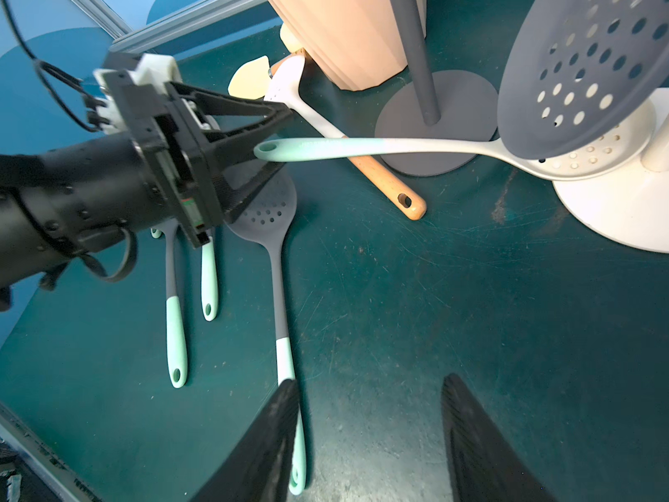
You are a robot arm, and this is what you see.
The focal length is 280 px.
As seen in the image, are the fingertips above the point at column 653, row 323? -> No.
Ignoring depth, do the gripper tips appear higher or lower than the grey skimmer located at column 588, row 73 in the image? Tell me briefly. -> The gripper tips are lower in the image.
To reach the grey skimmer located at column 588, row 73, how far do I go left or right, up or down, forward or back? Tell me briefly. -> 0.107 m right, 0.092 m up and 0.089 m forward.
